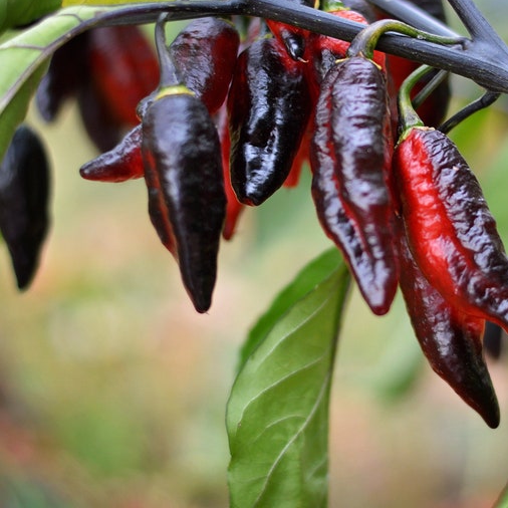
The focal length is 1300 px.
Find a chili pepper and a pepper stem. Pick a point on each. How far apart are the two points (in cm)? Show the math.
Chili pepper: pixel (356, 175), depth ≈ 24.9 cm
Pepper stem: pixel (397, 27), depth ≈ 26.7 cm
Difference across the image ≈ 3.2 cm
Depth difference = 26.7 - 24.9 = 1.8 cm
Straight-line distance = sqrt(difference across the image^2 + depth difference^2) = sqrt(3.2^2 + 1.8^2) = 3.7 cm
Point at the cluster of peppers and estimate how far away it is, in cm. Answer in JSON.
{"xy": [347, 150], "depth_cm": 24.9}
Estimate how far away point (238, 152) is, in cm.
27.3
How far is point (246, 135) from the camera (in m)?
0.273
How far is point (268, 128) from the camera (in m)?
0.273
